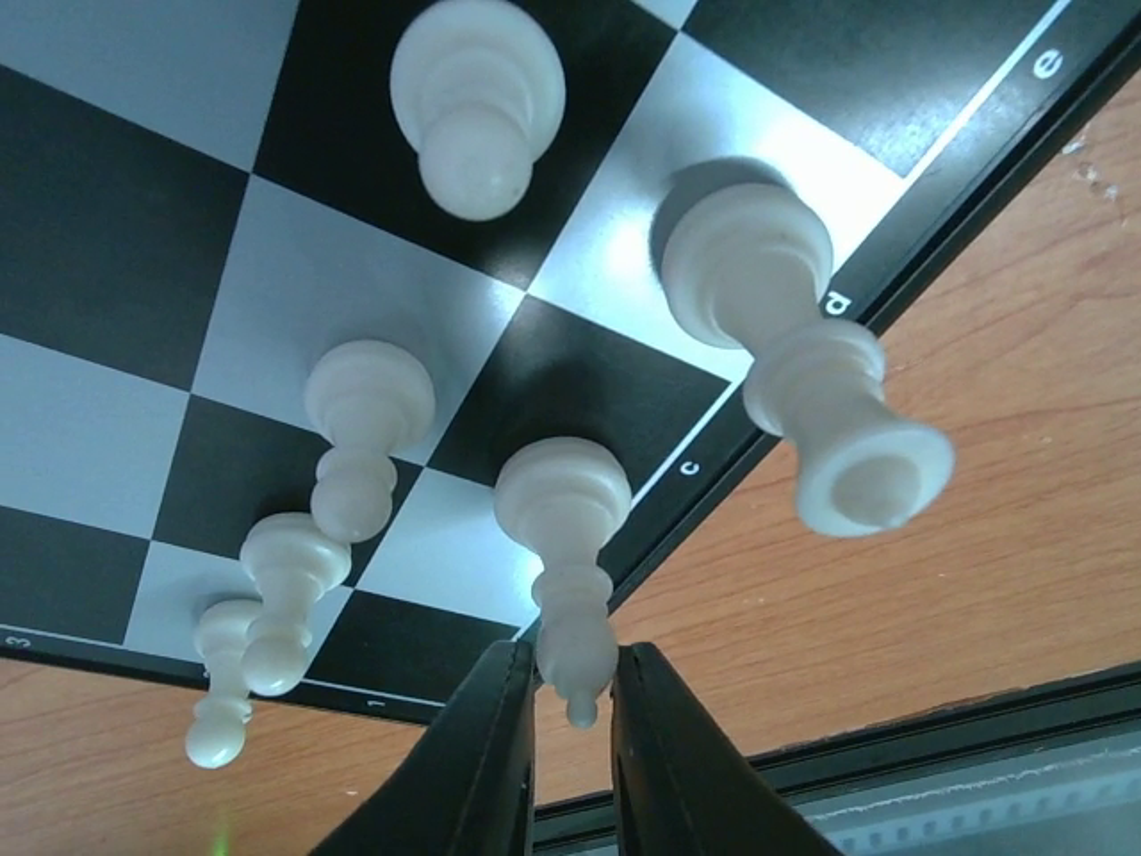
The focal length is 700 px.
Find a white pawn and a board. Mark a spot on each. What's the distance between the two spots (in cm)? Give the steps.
White pawn: at (476, 84), depth ≈ 6.1 cm
Board: at (220, 214), depth ≈ 7.3 cm
Gap in the image plane ≈ 2.9 cm
Depth gap = 7.3 − 6.1 = 1.2 cm
Straight-line distance = √(gap in the image plane² + depth gap²) = √(2.9² + 1.2²) = 3.1 cm
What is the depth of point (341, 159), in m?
0.070
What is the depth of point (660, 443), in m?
0.101
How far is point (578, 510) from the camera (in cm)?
9.3
